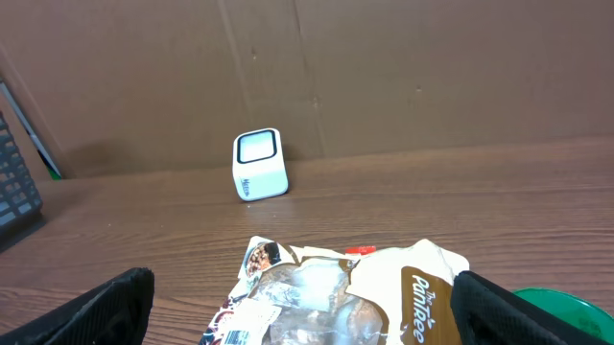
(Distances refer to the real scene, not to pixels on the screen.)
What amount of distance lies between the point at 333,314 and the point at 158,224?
39.5cm

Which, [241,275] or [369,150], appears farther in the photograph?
[369,150]

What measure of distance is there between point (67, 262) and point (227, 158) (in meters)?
0.356

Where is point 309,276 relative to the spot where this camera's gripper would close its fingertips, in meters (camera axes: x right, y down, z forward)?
(0.005, 0.064, 0.196)

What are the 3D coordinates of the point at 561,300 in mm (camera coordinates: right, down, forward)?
(150, 76, 180)

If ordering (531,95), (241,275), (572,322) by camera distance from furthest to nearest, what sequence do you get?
1. (531,95)
2. (241,275)
3. (572,322)

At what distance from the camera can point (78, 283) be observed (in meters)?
0.430

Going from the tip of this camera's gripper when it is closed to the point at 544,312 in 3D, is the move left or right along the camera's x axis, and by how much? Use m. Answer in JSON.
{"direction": "right", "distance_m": 0.052}

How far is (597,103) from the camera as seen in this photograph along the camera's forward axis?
483 mm

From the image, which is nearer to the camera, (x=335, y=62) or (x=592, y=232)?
(x=592, y=232)

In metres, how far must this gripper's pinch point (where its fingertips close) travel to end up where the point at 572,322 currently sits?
0.170

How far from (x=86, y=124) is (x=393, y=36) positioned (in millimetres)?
783

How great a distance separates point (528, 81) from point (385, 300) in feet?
1.524

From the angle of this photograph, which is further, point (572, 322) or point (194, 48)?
point (194, 48)

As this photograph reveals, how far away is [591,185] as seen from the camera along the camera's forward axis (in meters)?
0.396

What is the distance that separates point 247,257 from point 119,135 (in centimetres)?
65.3

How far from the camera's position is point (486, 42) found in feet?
1.591

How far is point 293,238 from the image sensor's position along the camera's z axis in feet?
1.387

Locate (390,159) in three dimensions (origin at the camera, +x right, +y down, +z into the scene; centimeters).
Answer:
(16.2, -2.2, 58.0)

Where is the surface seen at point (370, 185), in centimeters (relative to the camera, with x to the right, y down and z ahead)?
(10.9, 2.3, 51.0)

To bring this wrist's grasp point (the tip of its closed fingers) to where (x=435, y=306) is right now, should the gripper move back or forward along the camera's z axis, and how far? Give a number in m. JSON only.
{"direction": "forward", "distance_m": 0.129}

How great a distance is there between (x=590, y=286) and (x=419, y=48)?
39.4cm

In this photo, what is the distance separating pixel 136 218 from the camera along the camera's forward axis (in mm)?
575

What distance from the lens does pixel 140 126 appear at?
2.488 feet

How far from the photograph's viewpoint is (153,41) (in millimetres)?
643

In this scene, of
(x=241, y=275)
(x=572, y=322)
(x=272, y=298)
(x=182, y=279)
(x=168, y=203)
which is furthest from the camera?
(x=168, y=203)

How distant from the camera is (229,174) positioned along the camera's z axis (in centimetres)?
67.1
